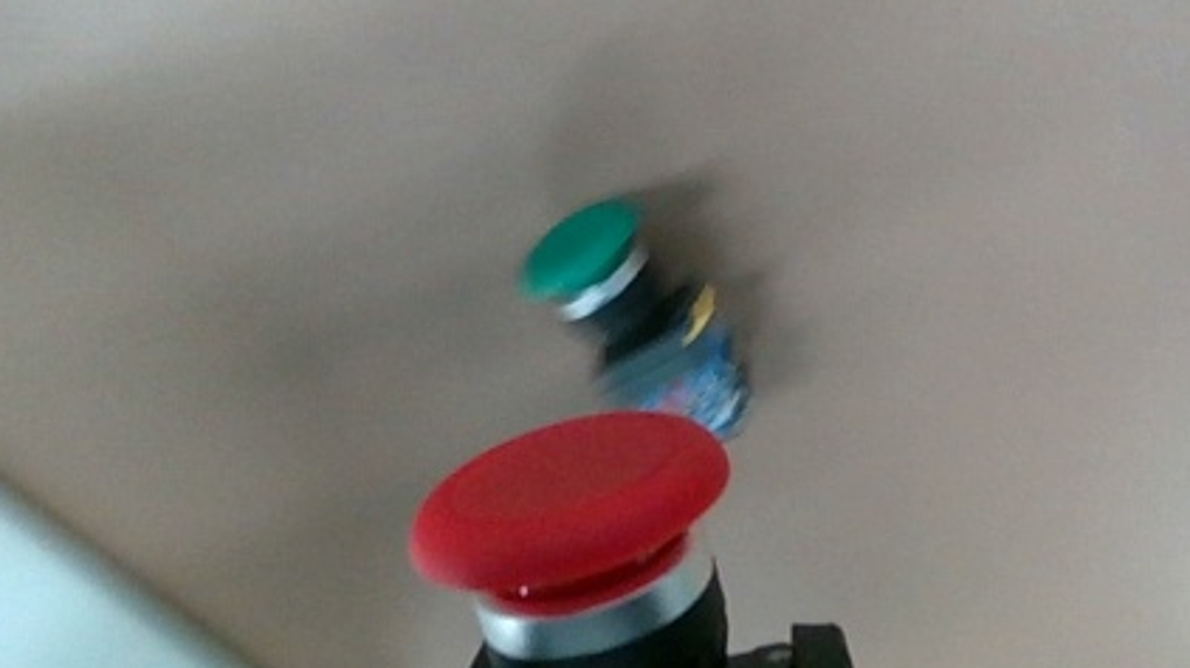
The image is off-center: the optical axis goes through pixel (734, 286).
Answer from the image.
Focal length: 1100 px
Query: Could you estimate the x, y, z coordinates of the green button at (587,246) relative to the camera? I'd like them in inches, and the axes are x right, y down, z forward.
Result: (-1.7, -0.5, 12.7)
